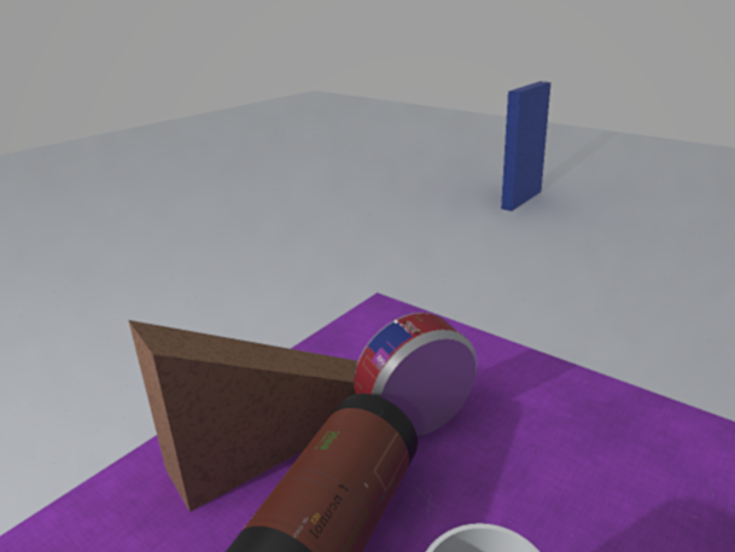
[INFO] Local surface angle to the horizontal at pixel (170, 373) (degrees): 90 deg
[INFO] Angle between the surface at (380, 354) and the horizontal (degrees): 44 deg
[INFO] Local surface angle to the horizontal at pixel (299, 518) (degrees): 11 deg
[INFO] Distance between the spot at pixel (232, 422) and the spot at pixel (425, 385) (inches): 4.9 inches
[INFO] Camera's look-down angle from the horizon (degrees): 28 deg
